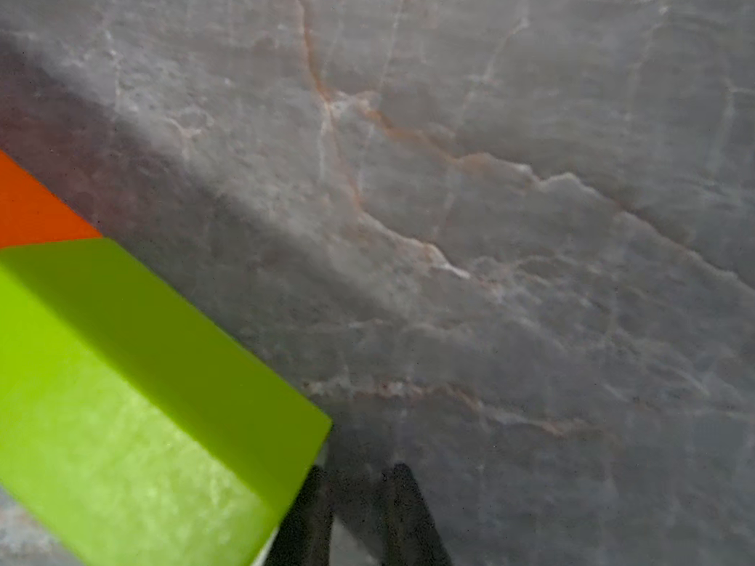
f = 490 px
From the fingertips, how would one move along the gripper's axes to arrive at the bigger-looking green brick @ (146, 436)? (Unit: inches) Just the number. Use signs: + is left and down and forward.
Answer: 1.2, -1.1, -0.4
